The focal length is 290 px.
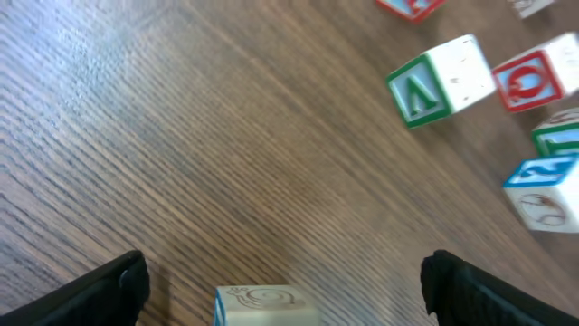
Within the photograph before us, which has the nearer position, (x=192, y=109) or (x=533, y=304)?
(x=533, y=304)

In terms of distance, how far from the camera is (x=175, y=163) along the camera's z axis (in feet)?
0.374

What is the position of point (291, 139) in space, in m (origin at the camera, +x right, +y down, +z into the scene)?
(0.000, -0.011, 0.131)

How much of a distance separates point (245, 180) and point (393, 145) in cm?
7.8

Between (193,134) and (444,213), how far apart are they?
131 mm

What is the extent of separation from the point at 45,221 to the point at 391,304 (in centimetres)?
14.3

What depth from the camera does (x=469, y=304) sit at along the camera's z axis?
0.254ft

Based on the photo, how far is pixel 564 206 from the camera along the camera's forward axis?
0.147 meters

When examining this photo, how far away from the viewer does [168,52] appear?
0.119 m

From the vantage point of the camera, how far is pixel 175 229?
0.111m

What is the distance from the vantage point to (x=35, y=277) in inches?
3.74

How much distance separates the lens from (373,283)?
13.5 centimetres

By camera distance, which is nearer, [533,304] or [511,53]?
[533,304]

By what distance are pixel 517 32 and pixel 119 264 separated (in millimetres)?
261

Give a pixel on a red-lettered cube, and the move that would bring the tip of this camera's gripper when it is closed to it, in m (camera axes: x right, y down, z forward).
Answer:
[534,77], offset (0.136, -0.082, 0.066)

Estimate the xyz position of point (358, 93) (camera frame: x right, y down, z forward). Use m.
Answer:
(0.034, -0.035, 0.147)

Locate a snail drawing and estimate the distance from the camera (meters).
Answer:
(267, 306), 0.093 meters

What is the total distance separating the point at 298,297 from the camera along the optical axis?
0.341 ft

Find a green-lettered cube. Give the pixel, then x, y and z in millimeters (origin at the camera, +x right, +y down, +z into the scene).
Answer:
(441,81), at (65, -35, 125)

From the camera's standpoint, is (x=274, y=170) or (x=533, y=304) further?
(x=274, y=170)
